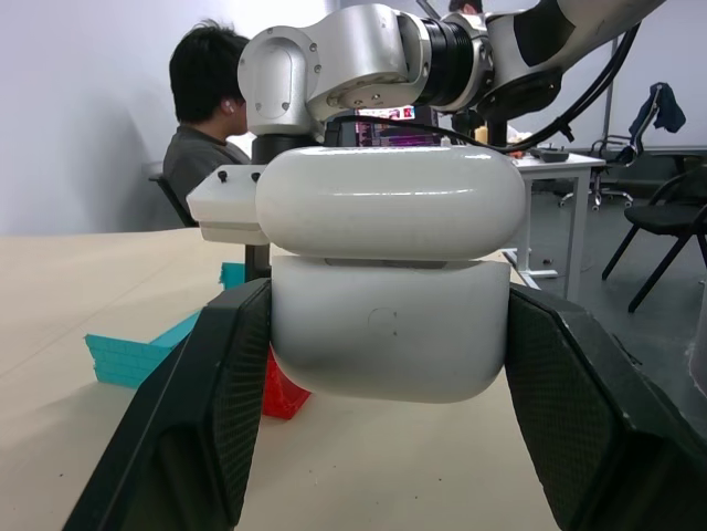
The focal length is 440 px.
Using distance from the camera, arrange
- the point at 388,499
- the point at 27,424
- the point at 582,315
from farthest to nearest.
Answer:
the point at 27,424 → the point at 388,499 → the point at 582,315

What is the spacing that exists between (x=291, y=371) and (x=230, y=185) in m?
0.198

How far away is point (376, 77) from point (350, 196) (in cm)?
21.6

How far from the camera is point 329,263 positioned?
0.296ft

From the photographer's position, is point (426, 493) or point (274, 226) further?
point (426, 493)

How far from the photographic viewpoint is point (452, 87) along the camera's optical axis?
1.074ft

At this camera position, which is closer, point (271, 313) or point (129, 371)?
point (271, 313)

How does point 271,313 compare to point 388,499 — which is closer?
point 271,313

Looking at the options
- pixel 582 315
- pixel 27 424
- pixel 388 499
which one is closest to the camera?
pixel 582 315

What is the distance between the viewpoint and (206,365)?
6.5 cm

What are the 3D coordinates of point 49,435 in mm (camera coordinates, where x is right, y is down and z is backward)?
(-182, 100, -260)

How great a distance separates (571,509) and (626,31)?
0.340 m

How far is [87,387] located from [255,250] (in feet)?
0.502

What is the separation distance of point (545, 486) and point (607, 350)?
28 millimetres

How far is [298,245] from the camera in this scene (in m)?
0.088

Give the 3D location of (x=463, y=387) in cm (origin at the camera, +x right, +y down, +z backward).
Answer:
(2.2, 2.3, -8.6)

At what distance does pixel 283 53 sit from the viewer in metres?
0.271

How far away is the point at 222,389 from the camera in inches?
2.53

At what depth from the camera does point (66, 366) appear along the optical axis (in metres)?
0.336

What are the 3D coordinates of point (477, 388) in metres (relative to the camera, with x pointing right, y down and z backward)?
(0.025, 0.024, -0.087)

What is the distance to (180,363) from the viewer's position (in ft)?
0.215

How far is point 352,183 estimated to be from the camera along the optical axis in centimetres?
8.3

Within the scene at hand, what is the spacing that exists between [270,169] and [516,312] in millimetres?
59
